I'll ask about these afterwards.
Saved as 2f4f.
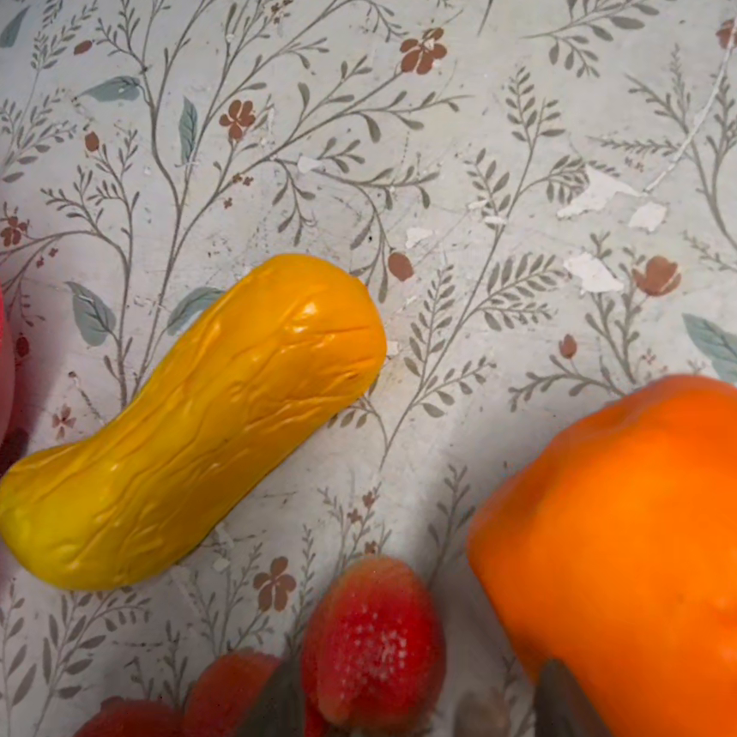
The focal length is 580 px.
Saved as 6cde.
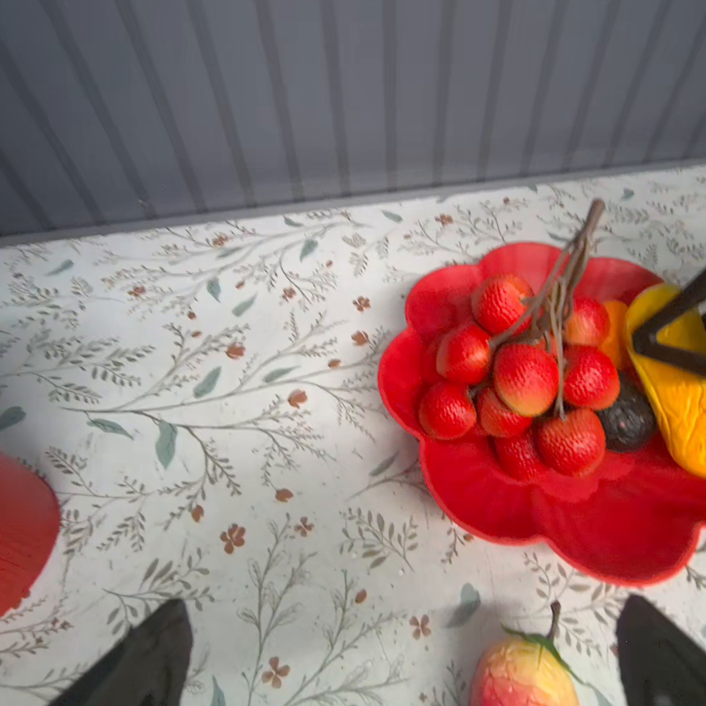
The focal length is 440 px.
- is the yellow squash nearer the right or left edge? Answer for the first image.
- Left.
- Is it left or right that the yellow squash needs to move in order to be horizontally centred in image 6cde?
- Left.
